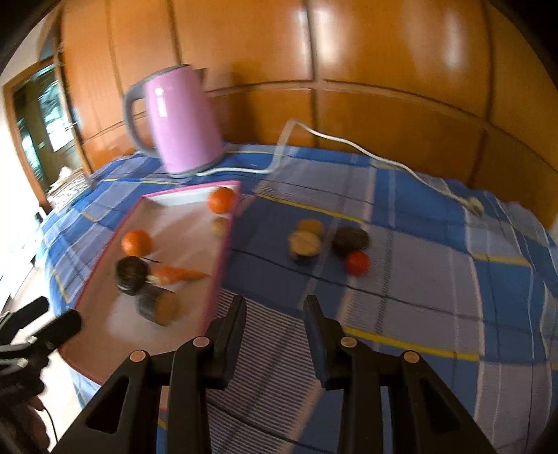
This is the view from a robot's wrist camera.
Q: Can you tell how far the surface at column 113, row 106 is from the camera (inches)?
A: 23.3
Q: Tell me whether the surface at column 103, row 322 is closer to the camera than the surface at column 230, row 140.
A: yes
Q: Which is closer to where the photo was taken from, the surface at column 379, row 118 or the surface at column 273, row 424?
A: surface at column 273, row 424
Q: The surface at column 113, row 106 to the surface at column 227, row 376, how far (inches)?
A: 42.5
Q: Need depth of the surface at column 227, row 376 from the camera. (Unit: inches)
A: 2.6
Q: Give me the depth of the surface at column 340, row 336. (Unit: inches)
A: 3.1
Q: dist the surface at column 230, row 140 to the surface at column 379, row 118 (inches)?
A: 15.3
